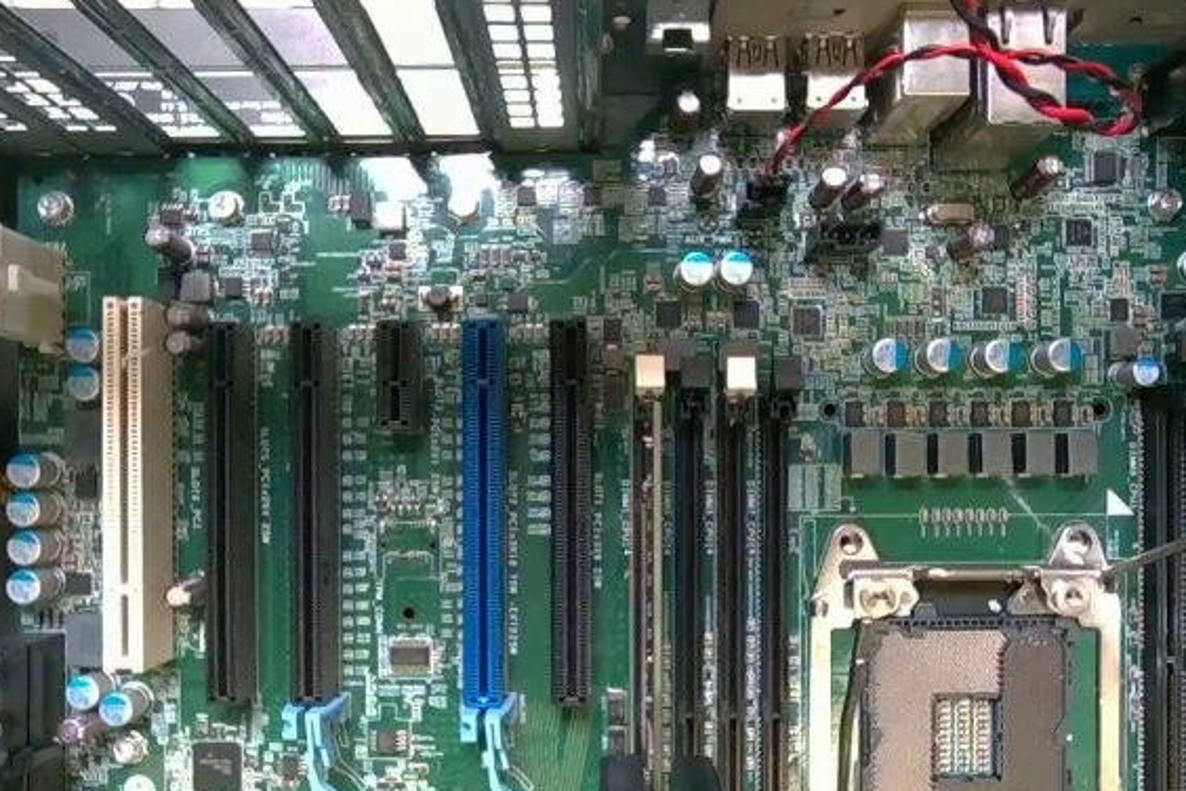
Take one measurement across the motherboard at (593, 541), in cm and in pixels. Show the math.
True size: about 26.4 cm
Opposite edges: (58, 561), (1140, 522)
Size in pixels = sqrt((1140 - 58)^2 + (561 - 522)^2) = 1083 px
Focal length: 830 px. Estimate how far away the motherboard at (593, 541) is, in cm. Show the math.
Distance = focal length * true size / size in pixels = 830 * 26.4 / 1083 = 20.2 cm
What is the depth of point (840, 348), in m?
0.201
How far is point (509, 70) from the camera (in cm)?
16.2
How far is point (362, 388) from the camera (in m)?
0.202
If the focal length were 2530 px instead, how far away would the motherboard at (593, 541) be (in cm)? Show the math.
Distance = focal length * true size / size in pixels = 2530 * 26.4 / 1083 = 61.7 cm
